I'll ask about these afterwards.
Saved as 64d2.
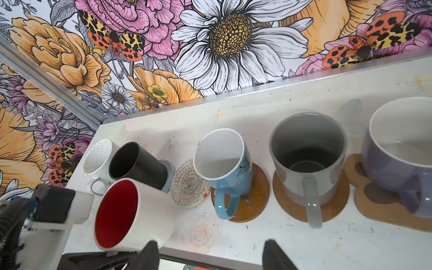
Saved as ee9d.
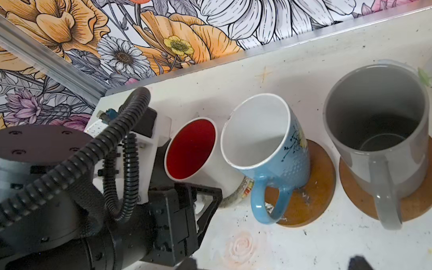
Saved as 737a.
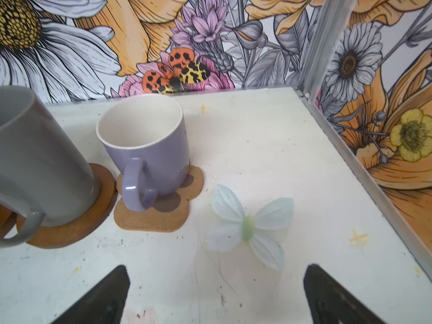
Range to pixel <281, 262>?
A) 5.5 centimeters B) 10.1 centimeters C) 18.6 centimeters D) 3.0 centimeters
C
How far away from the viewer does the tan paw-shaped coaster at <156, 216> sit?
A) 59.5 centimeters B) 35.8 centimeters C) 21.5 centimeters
C
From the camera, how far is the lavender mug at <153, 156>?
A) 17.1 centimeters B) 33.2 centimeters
A
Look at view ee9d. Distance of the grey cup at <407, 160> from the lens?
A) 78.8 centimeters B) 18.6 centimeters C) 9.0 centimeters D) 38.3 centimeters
B
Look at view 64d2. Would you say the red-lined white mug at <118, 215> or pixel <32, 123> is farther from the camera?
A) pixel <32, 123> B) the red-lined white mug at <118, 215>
A
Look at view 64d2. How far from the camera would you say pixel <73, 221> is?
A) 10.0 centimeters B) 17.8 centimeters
B
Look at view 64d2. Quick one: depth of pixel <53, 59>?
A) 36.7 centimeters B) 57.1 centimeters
B
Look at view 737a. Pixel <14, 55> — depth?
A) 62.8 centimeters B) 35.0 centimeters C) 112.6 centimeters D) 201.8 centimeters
B
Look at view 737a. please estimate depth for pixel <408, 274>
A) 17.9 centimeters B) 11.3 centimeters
A
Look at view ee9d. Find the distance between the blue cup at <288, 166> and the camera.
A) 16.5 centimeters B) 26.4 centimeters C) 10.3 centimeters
B
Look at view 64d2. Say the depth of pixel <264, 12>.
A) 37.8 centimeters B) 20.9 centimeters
A
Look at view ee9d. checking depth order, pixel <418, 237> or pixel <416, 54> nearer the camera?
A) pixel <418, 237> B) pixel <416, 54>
A
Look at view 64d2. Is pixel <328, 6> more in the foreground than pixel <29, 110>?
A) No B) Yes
B
